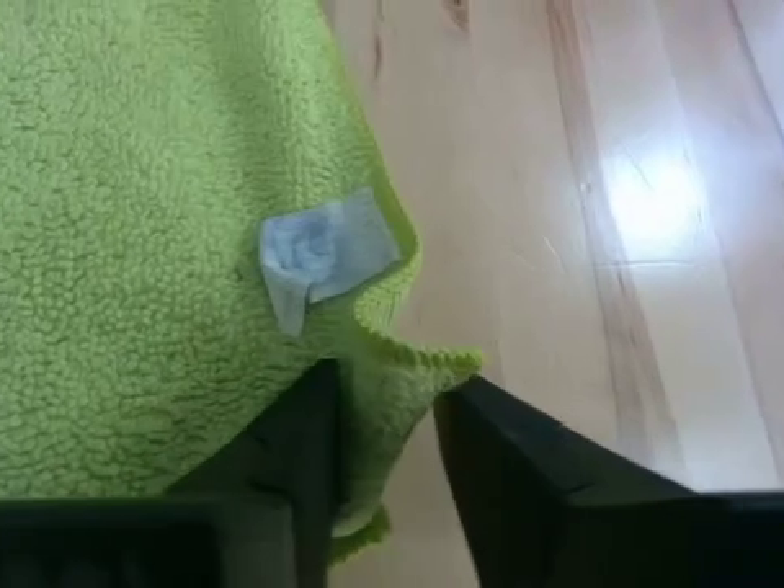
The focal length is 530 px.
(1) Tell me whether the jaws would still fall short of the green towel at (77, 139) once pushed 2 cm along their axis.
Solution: yep
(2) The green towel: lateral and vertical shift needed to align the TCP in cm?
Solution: left by 7.5, then up by 4.6
